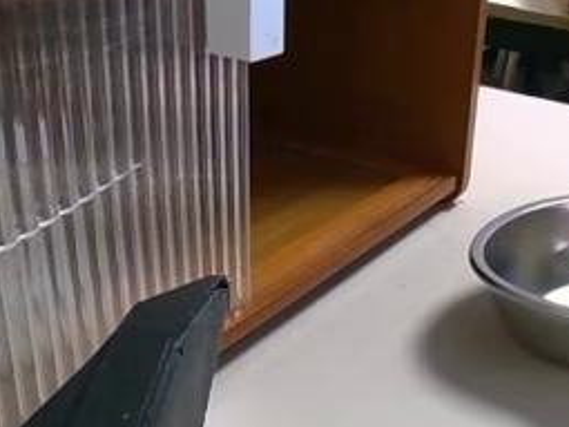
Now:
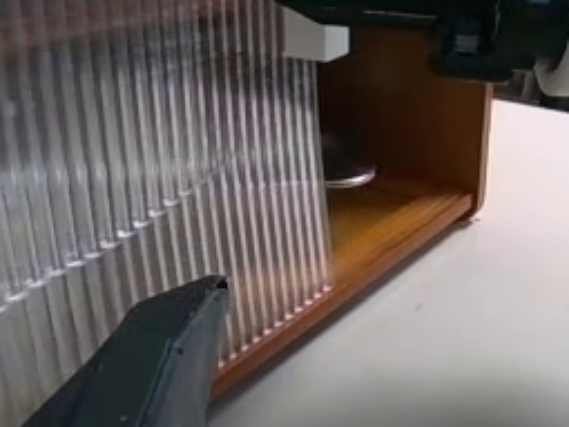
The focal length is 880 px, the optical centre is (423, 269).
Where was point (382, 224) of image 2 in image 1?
[367, 202]
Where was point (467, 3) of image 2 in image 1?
moved
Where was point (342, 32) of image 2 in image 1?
moved
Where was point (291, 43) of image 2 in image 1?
moved
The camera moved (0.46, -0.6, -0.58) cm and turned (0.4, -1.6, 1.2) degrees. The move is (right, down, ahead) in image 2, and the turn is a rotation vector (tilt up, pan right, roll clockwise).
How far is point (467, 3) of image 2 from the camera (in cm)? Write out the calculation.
In image 1: it moved, so can't triangulate
Estimated depth: about 31.0 cm
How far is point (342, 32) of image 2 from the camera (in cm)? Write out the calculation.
In image 1: it moved, so can't triangulate
Estimated depth: about 32.7 cm
